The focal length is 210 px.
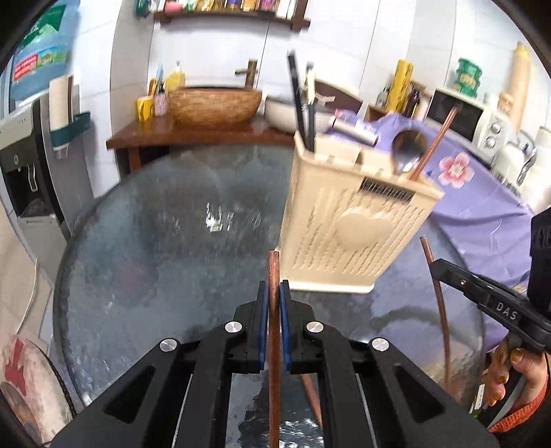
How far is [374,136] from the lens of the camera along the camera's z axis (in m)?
0.67

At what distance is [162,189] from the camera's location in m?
0.35

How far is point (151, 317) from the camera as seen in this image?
18.0 centimetres

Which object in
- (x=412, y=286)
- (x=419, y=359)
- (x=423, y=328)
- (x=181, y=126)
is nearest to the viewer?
(x=419, y=359)

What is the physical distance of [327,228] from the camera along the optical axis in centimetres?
17.9

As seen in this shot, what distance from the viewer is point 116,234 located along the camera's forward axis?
0.819 ft

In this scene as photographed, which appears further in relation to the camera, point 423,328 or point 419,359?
point 423,328

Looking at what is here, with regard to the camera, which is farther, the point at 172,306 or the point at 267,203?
the point at 267,203

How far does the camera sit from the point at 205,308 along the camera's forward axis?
0.20 m

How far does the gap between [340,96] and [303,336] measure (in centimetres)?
103.0

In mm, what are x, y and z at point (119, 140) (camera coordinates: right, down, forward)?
(-552, -325, 547)

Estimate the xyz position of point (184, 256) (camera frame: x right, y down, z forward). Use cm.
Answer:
(-11.5, 3.2, 24.9)

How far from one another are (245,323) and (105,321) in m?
0.20

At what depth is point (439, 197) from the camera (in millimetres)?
148

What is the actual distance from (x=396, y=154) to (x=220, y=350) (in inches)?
9.03

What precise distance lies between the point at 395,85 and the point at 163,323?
54.91 inches

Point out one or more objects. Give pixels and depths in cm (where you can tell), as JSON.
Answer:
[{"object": "woven bowl", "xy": [215, 104], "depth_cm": 59.4}, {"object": "wooden counter", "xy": [193, 134], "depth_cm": 61.5}, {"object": "cream perforated utensil basket", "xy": [348, 220], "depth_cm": 17.0}, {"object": "spoon", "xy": [407, 149], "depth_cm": 17.5}, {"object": "round glass table", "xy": [155, 248]}, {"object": "brown chopstick", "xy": [274, 272], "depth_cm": 12.4}]

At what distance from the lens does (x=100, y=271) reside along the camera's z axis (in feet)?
0.65
